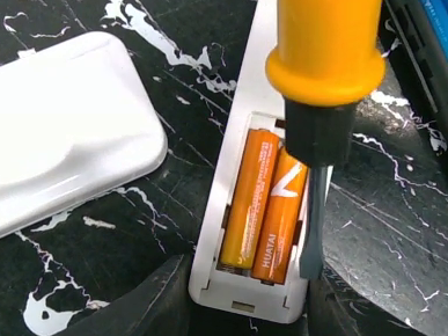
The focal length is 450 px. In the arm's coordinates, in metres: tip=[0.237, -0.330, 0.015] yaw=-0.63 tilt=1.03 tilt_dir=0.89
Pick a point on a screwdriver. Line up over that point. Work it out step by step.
Screwdriver: at (327, 9)
Going straight down, the gripper lands at: (247, 269)
Offset right in the image ~ 0.003 m
Offset up in the image ~ 0.033 m
Image right, in the arm's axes = (cos(yaw), sin(yaw)) = (cos(-0.63), sin(-0.63)) = (0.808, -0.589)
Image up, in the arm's axes = (-sin(yaw), cos(yaw)) = (0.589, 0.808)
Move = offset right * image right + offset up * image up = 0.003 * (0.808, -0.589) + 0.033 * (0.589, 0.808) = (0.022, 0.025) m
Goal = tip + move = (0.237, -0.330) + (0.022, 0.025) = (0.259, -0.305) m
Length of the move = sqrt(0.022**2 + 0.025**2) = 0.033 m
Lined up before moving (within 0.02 m)? 0.033 >= 0.02, so no
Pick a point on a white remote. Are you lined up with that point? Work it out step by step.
White remote: at (251, 287)
Going straight down, the gripper lands at: (247, 269)
Offset right in the image ~ 0.001 m
Offset up in the image ~ -0.007 m
Image right, in the arm's axes = (cos(yaw), sin(yaw)) = (cos(-0.63), sin(-0.63)) = (0.808, -0.589)
Image up, in the arm's axes = (-sin(yaw), cos(yaw)) = (0.589, 0.808)
Move = offset right * image right + offset up * image up = 0.001 * (0.808, -0.589) + (-0.007) * (0.589, 0.808) = (-0.003, -0.006) m
Goal = tip + move = (0.237, -0.330) + (-0.003, -0.006) = (0.234, -0.336) m
Length of the move = sqrt((-0.003)**2 + (-0.006)**2) = 0.007 m
Lined up (within 0.02 m)? 0.007 < 0.02, so yes
